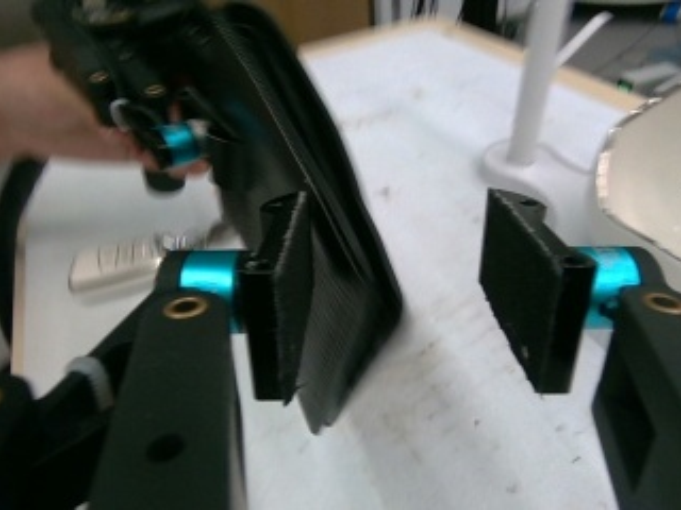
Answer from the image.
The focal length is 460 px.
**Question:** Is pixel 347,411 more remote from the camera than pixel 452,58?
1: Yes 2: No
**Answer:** 2

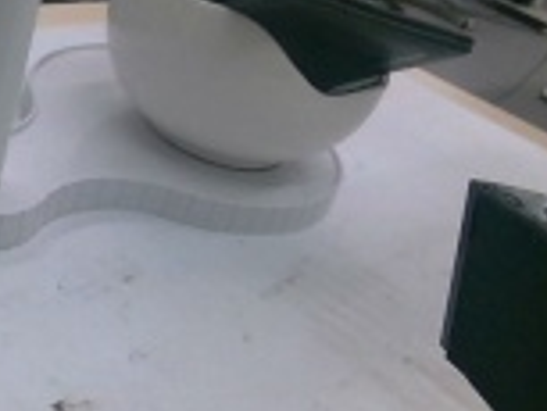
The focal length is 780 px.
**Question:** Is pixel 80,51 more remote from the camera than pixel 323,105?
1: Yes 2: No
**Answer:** 1

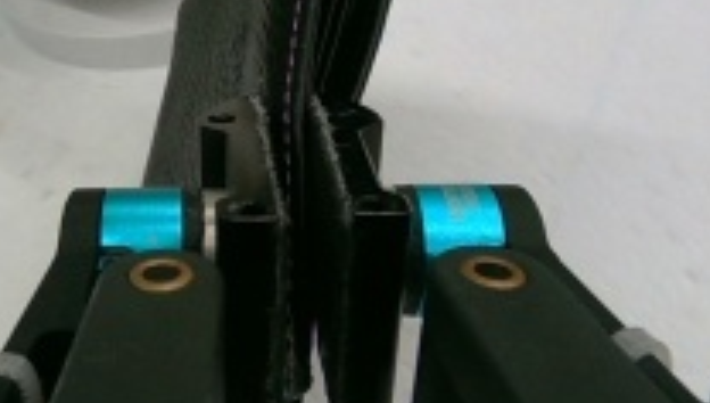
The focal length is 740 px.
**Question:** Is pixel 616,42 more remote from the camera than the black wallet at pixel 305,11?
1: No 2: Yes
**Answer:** 2

